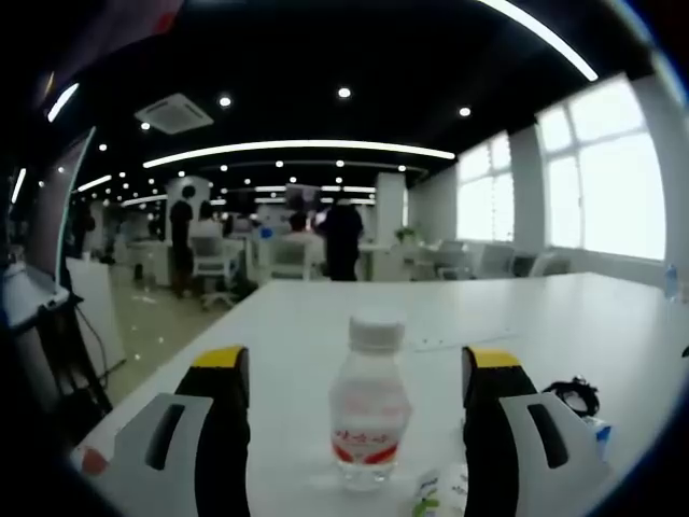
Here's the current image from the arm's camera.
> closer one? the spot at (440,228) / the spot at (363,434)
the spot at (363,434)
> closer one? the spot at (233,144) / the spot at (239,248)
the spot at (239,248)
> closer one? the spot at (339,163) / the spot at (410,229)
the spot at (410,229)
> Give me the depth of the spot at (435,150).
4.07 metres
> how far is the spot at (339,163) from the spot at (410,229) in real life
2.67 metres
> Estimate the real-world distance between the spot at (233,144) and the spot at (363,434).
4.77 metres
